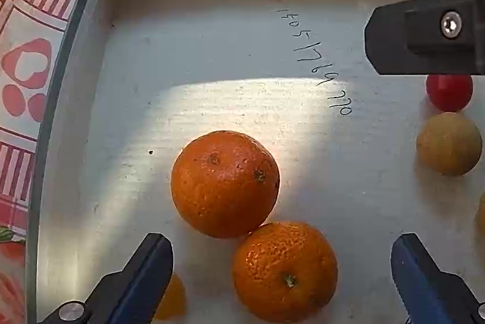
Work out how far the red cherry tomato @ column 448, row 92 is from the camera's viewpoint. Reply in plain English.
Around 14.6 centimetres.
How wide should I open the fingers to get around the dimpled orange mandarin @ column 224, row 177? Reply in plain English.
Something like 3.7 centimetres.
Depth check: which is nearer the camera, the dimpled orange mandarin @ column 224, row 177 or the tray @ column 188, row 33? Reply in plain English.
The dimpled orange mandarin, by the look of it.
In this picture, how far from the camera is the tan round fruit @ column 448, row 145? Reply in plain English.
It's about 13.2 centimetres away.
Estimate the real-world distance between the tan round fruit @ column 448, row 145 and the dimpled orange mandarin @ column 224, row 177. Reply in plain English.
The distance is about 8.7 centimetres.
